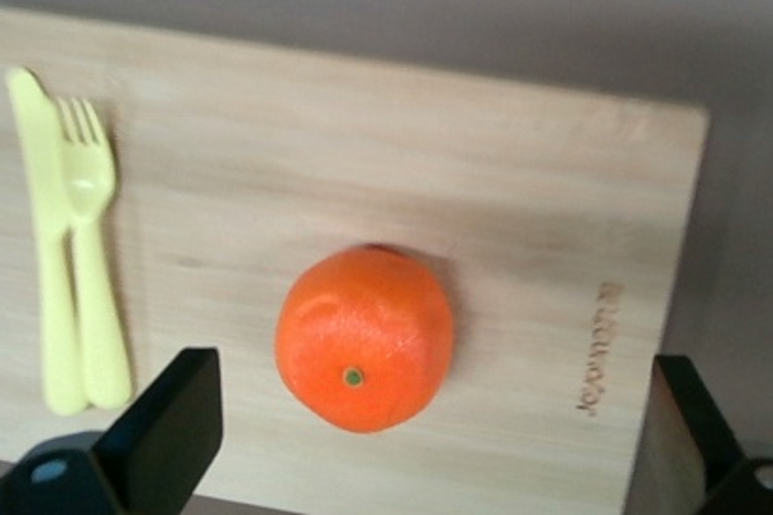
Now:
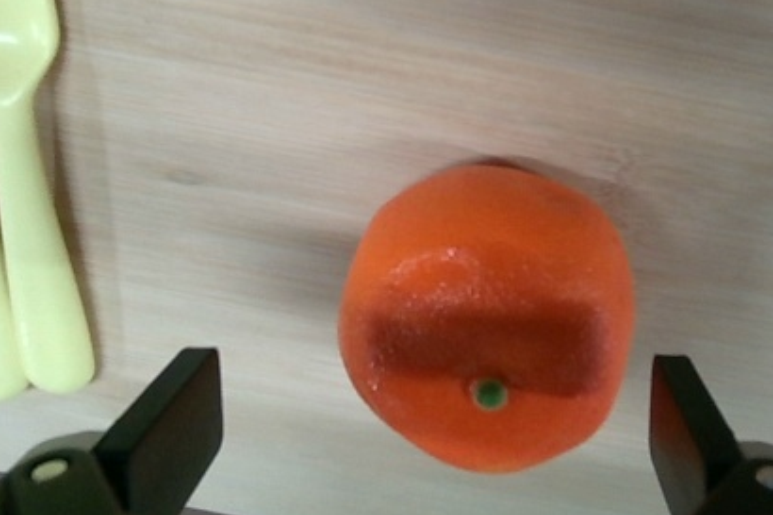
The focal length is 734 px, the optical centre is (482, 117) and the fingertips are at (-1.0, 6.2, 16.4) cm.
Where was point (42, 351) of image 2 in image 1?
[99, 381]
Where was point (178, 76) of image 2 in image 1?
[185, 201]
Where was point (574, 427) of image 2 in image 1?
[408, 400]
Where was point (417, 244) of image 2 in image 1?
[313, 292]
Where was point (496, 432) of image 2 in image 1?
[358, 402]
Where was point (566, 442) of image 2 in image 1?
[405, 411]
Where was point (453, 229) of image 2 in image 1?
[332, 283]
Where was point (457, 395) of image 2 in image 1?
[334, 378]
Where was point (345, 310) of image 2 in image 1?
[277, 335]
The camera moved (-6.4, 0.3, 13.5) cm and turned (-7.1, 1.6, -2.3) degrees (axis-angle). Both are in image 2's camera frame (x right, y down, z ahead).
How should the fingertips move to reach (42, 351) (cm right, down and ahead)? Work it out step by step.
Match in image 1: (99, 381)
Lens distortion: small
With the camera's turn undone = (99, 381) rotated by (7.1, -1.6, 2.3) degrees = (78, 270)
Shift in y = 270 - 351 = -81 px
Pixels from centre = 270 - 117 = 153 px
Depth = (focal length · move down - pixels from centre · move ahead) / shift = (734 · 0.3 - 153 · 13.5) / (-81) = (220.2 - 2065.5) / (-81) = -1845.3 / (-81) = 22.8 cm
Right of the camera ≈ -13.9 cm
Down from the camera ≈ 7.4 cm
Offset = (right, down, depth) - fingertips = (-13.9, 7.4, 22.8) - (-1.0, 6.2, 16.4) = (-12.9, 1.2, 6.4) cm
Is that point where the fingertips would close? no
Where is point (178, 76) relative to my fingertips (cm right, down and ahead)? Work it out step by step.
Match in image 1: (185, 201)
Lens distortion: small, but the point shifts too little to triangulate reliably
Estimated depth ≈ 19.9 cm
Right of the camera = (x - centre x) · depth / focal length = (178 - 482) · 19.9 / 734 = -8.2 cm
Down from the camera = (y - centre y) · depth / focal length = (76 - 117) · 19.9 / 734 = -1.1 cm
Offset = (right, down, depth) - fingertips = (-8.2, -1.1, 19.9) - (-1.0, 6.2, 16.4) = (-7.2, -7.3, 3.5) cm
Is that point where the fingertips would close? no
